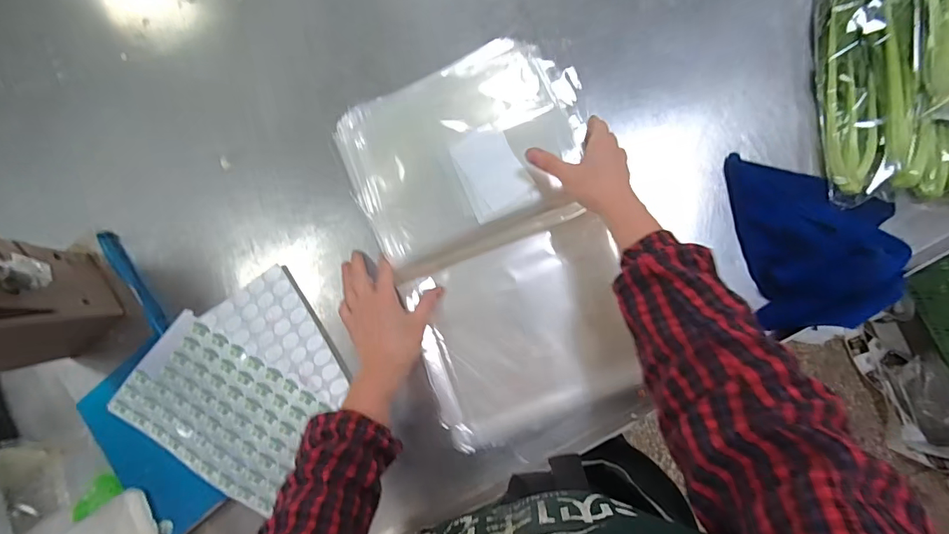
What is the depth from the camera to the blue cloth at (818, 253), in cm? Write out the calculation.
Edges: (739, 247), (910, 247)
True size across the view ≈ 18.2 cm
Size in pixels = 910 - 739 = 171 px
Focal length ≈ 450 px
Depth = focal length · true size / size in pixels = 450 · 18.2 / 171 = 47.9 cm
